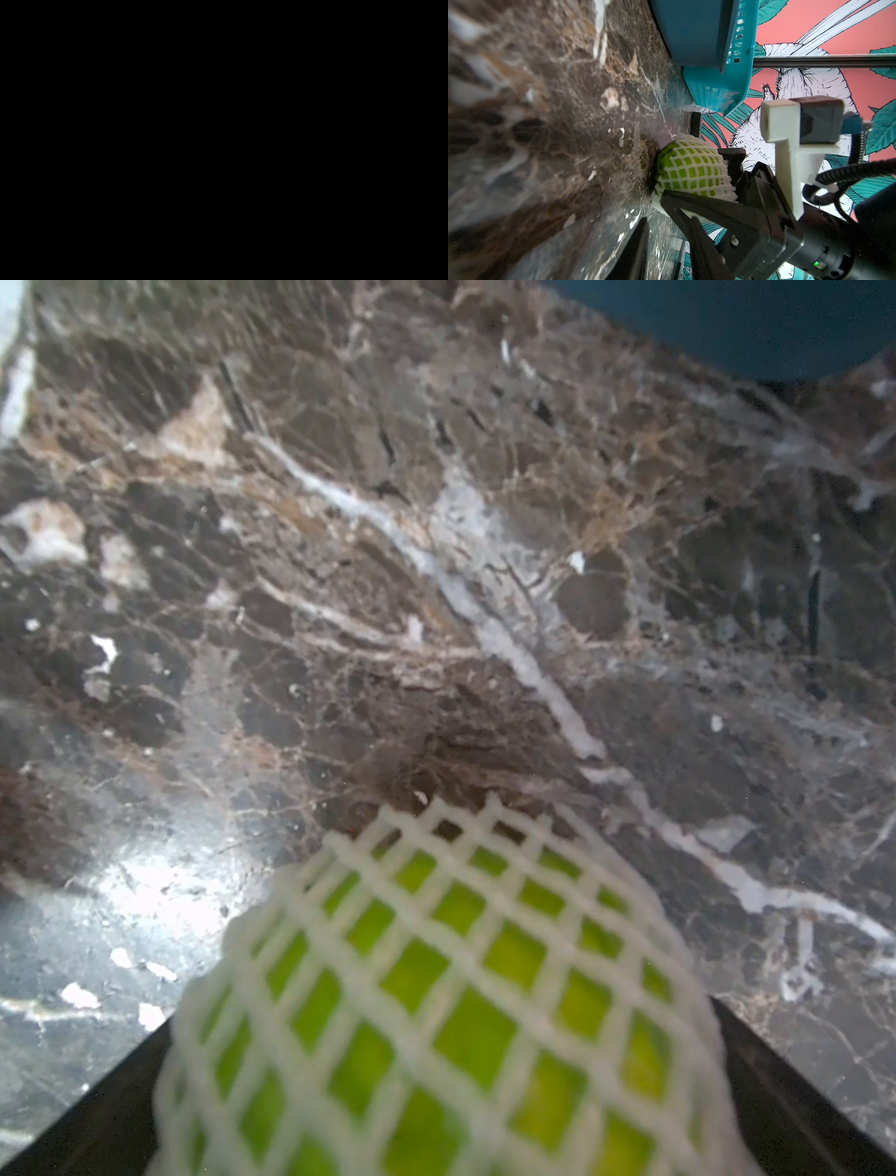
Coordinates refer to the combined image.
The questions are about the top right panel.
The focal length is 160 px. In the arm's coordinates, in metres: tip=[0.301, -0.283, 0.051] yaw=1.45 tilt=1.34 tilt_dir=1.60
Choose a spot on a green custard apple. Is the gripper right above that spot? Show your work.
Green custard apple: at (692, 169)
Going straight down, the gripper lands at: (613, 213)
Offset right in the image: about 0.059 m
Offset up in the image: about 0.003 m
Image right, in the arm's axes = (cos(yaw), sin(yaw)) = (cos(1.45), sin(1.45)) = (0.121, 0.993)
Image up, in the arm's axes = (-sin(yaw), cos(yaw)) = (-0.993, 0.121)
Move = offset right * image right + offset up * image up = 0.059 * (0.121, 0.993) + 0.003 * (-0.993, 0.121) = (0.004, 0.059) m
Goal = tip + move = (0.301, -0.283) + (0.004, 0.059) = (0.305, -0.224) m
Length of the move = sqrt(0.004^2 + 0.059^2) = 0.059 m
Lined up (within 0.02 m)? 0.059 >= 0.02, so no
